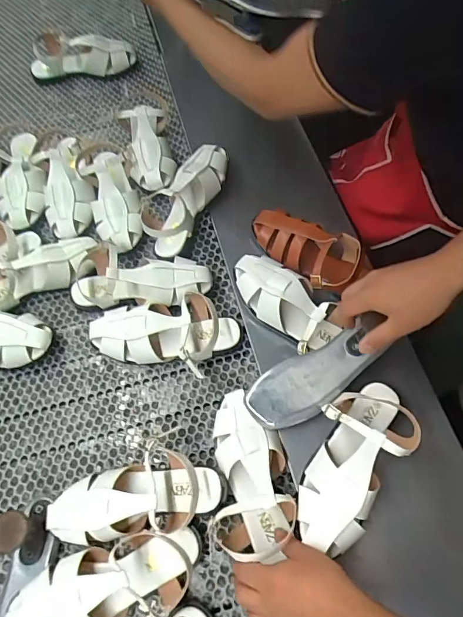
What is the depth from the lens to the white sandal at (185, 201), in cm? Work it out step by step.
Edges: (223, 148), (155, 253)
Real size across the line of sight ≈ 23.1 cm
Size in pixels = √((223 - 155)² + (253 - 148)²) = 125 px
Focal length ≈ 420 px
Depth = focal length × real size / size in pixels = 420 × 23.1 / 125 = 77.6 cm
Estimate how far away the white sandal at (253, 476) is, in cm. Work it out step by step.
Edges: (243, 389), (236, 561)
Real size across the line of sight ≈ 23.9 cm
Size in pixels = √((243 - 236)² + (561 - 389)²) = 172 px
Depth = focal length × real size / size in pixels = 420 × 23.9 / 172 = 58.4 cm
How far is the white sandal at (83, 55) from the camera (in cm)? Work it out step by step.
Edges: (34, 55), (136, 55)
Real size across the line of sight ≈ 24.4 cm
Size in pixels = 136 - 34 = 102 px
Depth = focal length × real size / size in pixels = 420 × 24.4 / 102 = 100.5 cm
